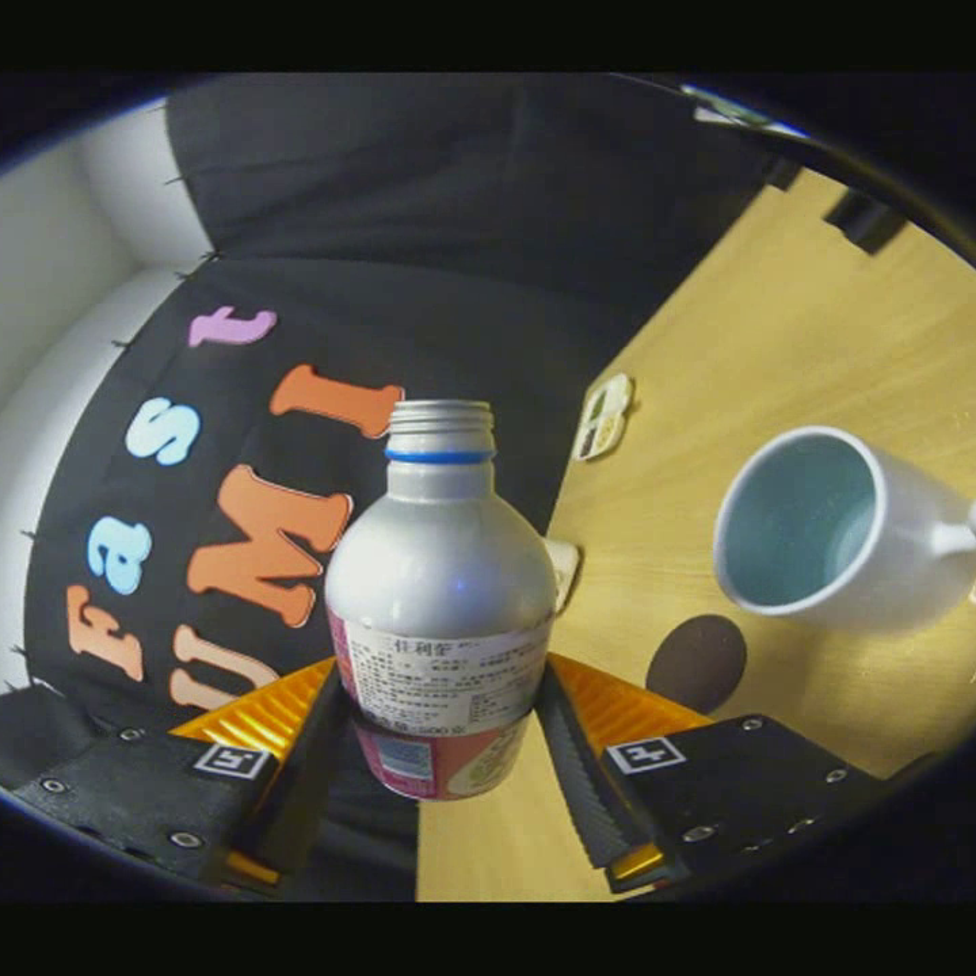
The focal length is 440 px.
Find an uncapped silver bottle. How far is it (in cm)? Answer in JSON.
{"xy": [435, 582], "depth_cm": 9.8}
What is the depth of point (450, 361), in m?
0.93
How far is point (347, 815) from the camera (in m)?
0.78
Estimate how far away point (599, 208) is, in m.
0.53
